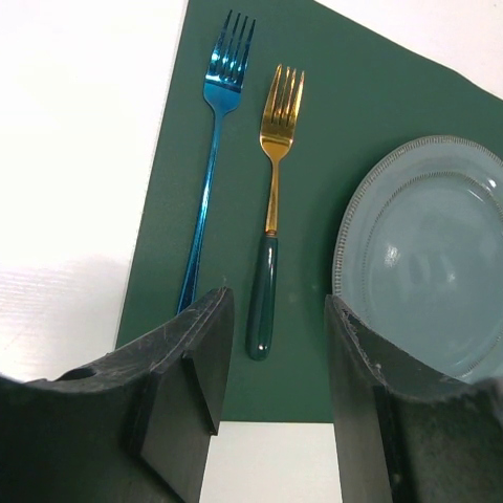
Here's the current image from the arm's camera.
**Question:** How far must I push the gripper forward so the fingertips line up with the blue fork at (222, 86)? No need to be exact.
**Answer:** ~16 centimeters

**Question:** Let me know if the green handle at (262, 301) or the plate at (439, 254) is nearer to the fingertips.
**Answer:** The green handle

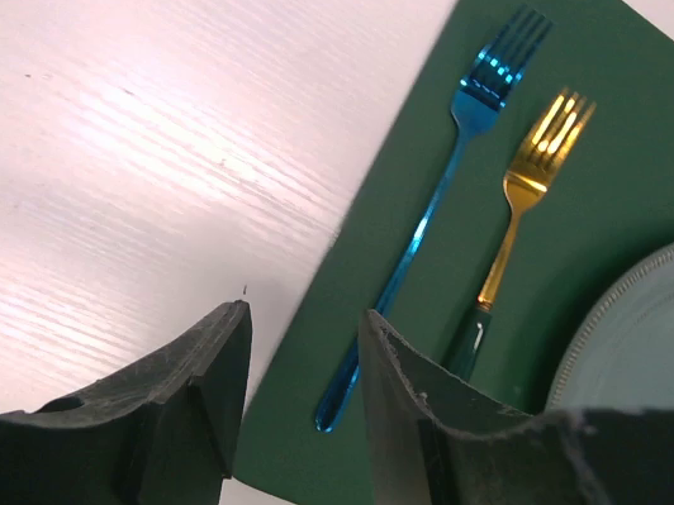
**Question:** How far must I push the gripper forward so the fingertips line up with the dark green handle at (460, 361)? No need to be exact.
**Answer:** ~3 centimeters

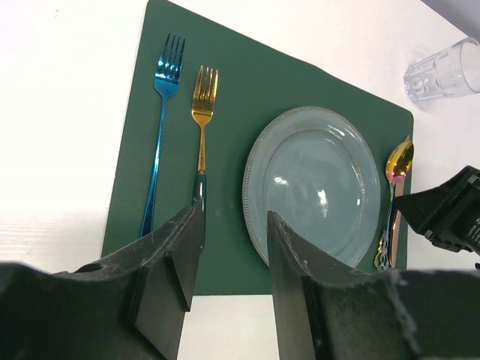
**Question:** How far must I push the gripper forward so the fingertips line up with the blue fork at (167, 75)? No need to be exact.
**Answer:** ~19 centimeters

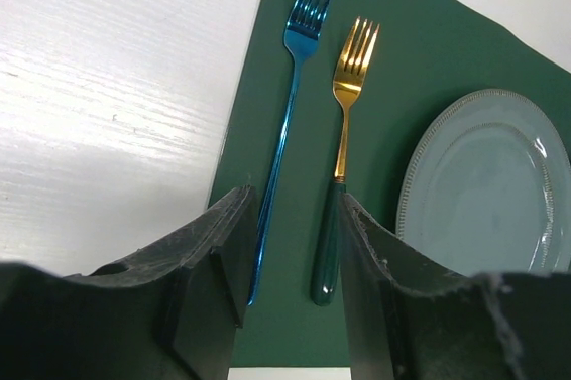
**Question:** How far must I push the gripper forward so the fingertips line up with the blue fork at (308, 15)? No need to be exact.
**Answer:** ~15 centimeters

